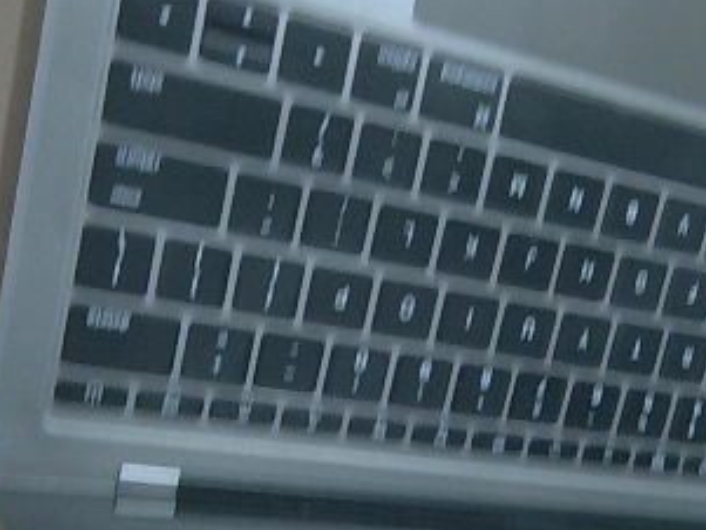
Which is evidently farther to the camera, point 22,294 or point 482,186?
point 482,186

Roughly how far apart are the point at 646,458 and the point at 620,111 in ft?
0.345

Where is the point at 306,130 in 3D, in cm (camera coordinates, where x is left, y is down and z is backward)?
(1.1, -3.3, -27.3)

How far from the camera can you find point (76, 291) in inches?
10.23

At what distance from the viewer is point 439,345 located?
0.970 feet

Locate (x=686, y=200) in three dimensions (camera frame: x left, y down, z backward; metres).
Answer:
(-0.097, -0.019, -0.317)

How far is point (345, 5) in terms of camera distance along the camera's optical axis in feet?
0.892

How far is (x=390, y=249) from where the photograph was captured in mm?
286

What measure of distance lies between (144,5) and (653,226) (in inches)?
6.03

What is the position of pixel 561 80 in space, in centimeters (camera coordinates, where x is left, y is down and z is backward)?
(-5.6, -4.9, -29.6)

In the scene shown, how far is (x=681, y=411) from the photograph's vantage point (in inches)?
12.97

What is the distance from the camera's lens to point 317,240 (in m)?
0.278

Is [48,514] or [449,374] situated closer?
[48,514]

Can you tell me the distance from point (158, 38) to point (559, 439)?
15.7 centimetres

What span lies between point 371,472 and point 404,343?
0.121ft

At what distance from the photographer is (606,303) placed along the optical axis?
1.026 feet

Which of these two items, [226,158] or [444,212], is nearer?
[226,158]

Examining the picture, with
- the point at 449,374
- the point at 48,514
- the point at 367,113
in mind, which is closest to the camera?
the point at 48,514

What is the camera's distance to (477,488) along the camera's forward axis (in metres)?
0.308

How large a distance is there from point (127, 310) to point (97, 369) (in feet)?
0.053

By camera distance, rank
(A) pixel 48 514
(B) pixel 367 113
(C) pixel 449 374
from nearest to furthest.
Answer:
(A) pixel 48 514, (B) pixel 367 113, (C) pixel 449 374

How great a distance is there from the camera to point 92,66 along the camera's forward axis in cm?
25.4

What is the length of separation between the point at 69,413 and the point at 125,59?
0.277ft
